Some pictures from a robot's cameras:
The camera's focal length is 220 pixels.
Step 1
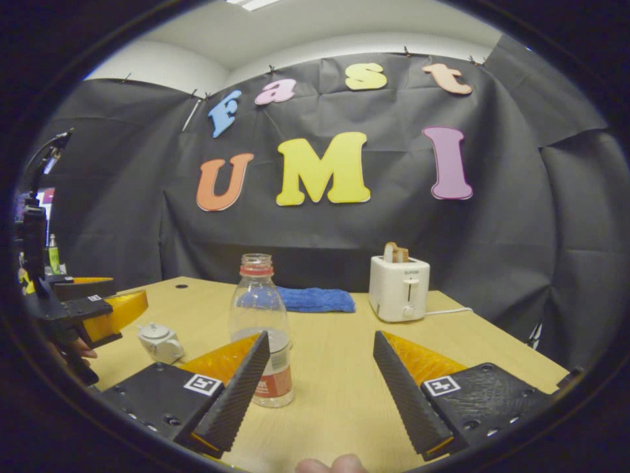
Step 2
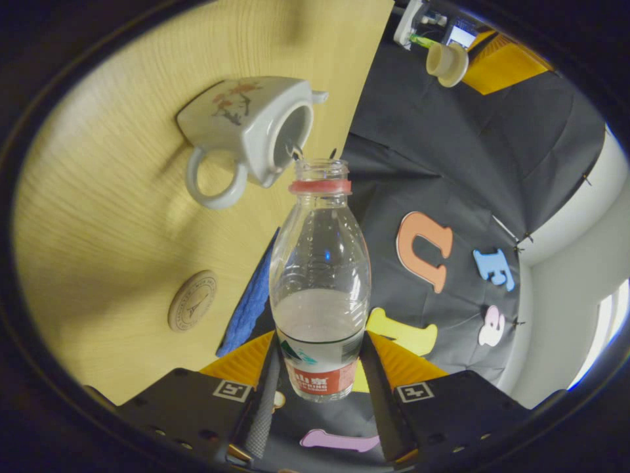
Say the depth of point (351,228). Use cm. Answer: I'd estimate 10.0 centimetres.
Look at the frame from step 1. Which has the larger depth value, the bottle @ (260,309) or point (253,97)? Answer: I think point (253,97).
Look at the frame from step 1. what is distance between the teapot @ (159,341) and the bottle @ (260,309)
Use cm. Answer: About 20.0 centimetres apart.
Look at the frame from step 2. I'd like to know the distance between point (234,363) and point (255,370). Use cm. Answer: Approximately 1.3 centimetres.
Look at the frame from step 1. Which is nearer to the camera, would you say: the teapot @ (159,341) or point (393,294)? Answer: I'd say the teapot @ (159,341).
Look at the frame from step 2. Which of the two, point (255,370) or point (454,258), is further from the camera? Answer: Farther: point (454,258)
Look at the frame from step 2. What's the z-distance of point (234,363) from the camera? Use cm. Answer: Estimated at 8.6 centimetres.
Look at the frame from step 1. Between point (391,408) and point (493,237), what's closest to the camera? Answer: Point (391,408).
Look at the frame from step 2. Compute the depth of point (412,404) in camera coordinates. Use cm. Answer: That's 4.8 centimetres.
